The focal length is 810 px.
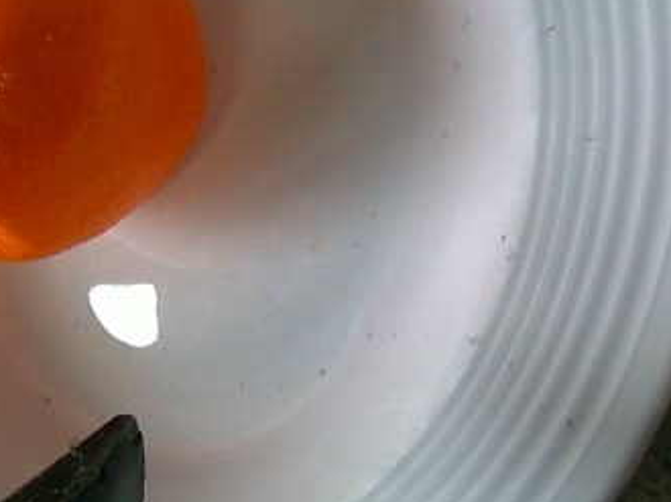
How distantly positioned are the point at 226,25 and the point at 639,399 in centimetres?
11.6

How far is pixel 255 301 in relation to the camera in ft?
0.544

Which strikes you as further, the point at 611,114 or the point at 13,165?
the point at 13,165

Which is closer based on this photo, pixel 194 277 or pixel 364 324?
pixel 364 324

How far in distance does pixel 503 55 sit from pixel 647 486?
0.076 m

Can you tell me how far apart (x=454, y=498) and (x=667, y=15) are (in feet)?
0.238

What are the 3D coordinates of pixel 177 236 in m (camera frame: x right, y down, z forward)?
(-0.033, -0.003, 0.176)

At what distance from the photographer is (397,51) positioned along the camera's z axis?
0.502ft

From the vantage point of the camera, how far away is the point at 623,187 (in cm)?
10.6

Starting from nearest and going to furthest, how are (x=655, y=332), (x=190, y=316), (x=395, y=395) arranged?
(x=655, y=332), (x=395, y=395), (x=190, y=316)

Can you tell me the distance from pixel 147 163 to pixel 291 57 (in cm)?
3.6

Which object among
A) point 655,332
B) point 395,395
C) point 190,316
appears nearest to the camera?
point 655,332

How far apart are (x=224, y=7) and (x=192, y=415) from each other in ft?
0.280

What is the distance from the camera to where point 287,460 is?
149 millimetres

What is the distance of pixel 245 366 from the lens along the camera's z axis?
0.544 ft

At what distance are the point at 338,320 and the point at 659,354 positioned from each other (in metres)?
0.070

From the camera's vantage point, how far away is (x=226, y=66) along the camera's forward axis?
0.172m

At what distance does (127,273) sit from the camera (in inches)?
7.14

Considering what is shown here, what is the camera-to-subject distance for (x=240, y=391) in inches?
6.52

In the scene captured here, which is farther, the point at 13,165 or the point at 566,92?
the point at 13,165

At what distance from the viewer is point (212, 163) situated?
173mm

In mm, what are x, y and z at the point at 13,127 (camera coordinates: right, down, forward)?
(-51, -20, 133)

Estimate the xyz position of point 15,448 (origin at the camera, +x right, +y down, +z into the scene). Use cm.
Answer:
(-6.7, 4.2, 17.6)
